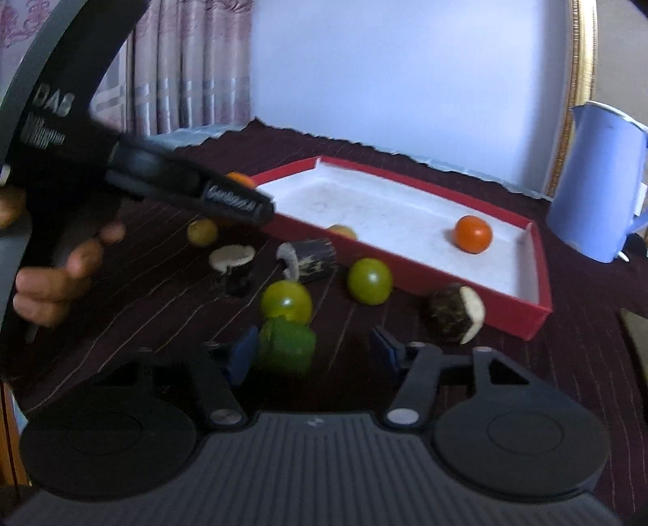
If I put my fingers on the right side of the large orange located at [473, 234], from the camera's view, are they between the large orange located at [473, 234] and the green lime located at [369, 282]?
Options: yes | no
no
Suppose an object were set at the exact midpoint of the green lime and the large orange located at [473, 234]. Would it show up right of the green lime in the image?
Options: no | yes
yes
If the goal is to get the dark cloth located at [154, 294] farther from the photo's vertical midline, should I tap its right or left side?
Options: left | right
right
